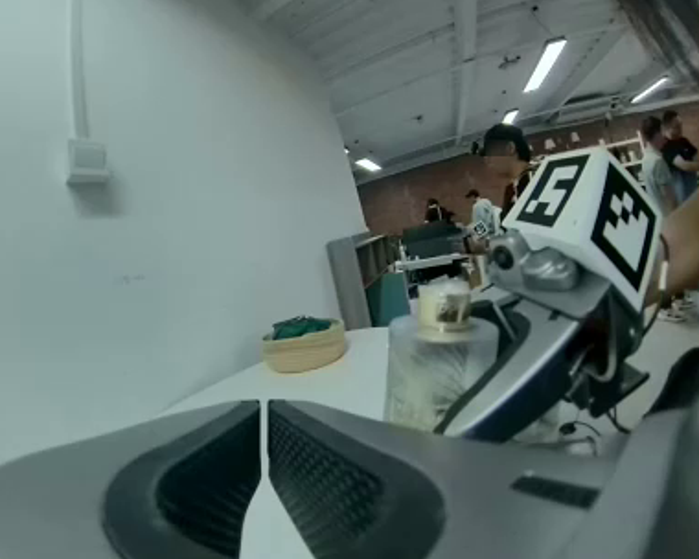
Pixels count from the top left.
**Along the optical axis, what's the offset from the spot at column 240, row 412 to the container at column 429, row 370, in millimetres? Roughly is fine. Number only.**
73

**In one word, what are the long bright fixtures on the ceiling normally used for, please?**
Lighting

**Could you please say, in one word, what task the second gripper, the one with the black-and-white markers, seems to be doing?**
Grasping

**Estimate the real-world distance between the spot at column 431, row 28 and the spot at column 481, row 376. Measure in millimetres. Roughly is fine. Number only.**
2885

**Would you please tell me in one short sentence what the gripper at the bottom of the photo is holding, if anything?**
The gripper at the bottom of the photo isn't holding anything.

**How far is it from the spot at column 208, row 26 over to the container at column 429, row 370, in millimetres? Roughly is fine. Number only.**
1379

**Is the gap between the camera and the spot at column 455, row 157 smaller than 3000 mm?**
Nope.

